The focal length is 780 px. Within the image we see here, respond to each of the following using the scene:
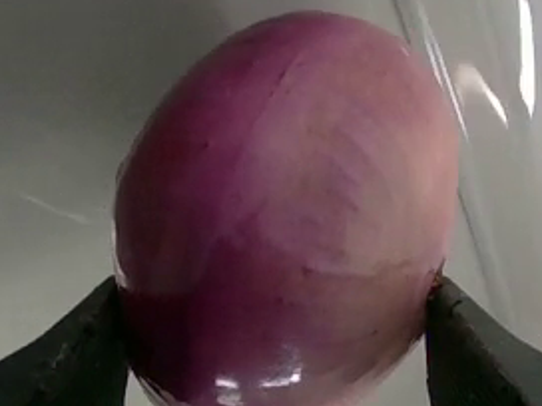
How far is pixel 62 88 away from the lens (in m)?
0.161

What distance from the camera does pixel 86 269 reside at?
0.180 meters

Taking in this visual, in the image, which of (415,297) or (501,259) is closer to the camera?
(415,297)

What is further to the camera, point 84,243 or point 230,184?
point 84,243

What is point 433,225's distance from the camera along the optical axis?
123 mm

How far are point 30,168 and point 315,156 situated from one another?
3.06 inches

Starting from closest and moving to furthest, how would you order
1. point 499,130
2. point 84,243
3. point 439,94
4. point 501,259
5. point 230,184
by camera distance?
point 230,184 < point 439,94 < point 84,243 < point 499,130 < point 501,259

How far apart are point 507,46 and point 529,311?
0.127m

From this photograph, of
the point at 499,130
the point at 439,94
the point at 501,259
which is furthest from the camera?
the point at 501,259

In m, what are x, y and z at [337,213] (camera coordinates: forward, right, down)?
(0.109, 0.009, 0.001)

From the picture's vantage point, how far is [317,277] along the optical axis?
10.9 cm

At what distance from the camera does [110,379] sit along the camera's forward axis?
122mm

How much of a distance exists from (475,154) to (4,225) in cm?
15.7

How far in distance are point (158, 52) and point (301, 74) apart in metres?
0.070

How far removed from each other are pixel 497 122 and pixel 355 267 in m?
0.164

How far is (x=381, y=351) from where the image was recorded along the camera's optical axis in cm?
12.1

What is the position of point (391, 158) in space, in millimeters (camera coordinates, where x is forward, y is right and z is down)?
(114, 18, -7)

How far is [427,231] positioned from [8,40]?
0.289ft

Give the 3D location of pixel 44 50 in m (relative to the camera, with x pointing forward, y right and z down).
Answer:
(0.155, -0.045, -0.031)

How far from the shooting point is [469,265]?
0.283 m

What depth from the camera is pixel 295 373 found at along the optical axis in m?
0.112

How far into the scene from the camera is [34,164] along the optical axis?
6.39 inches

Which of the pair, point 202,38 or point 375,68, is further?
point 202,38
